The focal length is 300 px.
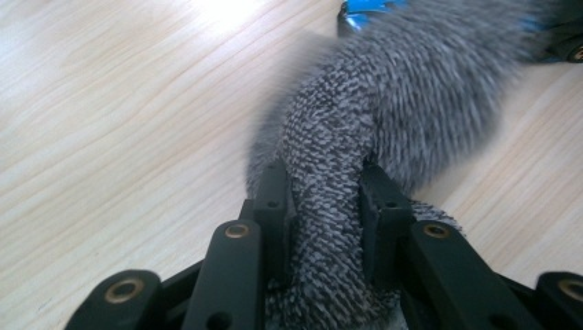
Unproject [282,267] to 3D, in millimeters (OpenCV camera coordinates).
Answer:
(-2, 26, 75)

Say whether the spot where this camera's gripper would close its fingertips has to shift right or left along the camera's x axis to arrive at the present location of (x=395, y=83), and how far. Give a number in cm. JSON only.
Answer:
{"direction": "right", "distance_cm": 2.2}

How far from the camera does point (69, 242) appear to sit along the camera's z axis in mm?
141

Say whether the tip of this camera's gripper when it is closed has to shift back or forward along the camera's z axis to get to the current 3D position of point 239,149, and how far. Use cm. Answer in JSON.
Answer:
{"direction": "forward", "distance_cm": 3.9}

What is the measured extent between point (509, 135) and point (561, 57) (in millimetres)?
51

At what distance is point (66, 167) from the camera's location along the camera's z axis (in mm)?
156

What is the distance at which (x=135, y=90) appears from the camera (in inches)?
6.70

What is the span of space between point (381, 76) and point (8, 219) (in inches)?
7.29

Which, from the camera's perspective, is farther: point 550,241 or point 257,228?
point 550,241

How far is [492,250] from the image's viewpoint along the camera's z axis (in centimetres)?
12.6

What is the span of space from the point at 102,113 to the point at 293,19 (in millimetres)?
123

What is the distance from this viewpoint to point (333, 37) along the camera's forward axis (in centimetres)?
17.3

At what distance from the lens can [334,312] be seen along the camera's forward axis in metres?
0.074

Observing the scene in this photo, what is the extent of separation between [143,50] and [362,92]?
15.1 cm

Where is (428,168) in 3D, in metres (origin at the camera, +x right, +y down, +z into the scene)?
(0.045, 0.001, 0.097)

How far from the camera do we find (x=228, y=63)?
0.564 ft

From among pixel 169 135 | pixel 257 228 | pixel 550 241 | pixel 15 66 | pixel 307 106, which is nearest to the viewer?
pixel 257 228

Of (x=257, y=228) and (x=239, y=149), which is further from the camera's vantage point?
(x=239, y=149)

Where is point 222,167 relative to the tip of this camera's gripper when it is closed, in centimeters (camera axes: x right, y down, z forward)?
(-4.4, -0.7, 3.6)

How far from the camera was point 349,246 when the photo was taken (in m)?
0.080

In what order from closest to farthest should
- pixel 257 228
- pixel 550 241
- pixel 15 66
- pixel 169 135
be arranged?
pixel 257 228 → pixel 550 241 → pixel 169 135 → pixel 15 66

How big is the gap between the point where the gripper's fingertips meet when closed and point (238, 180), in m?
0.048

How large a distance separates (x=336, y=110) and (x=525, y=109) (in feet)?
0.388

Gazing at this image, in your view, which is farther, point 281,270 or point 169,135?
point 169,135

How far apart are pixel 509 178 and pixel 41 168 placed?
0.233 meters

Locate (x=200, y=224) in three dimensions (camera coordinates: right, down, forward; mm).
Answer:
(-43, 28, 140)

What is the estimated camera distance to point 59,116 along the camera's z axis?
167 millimetres
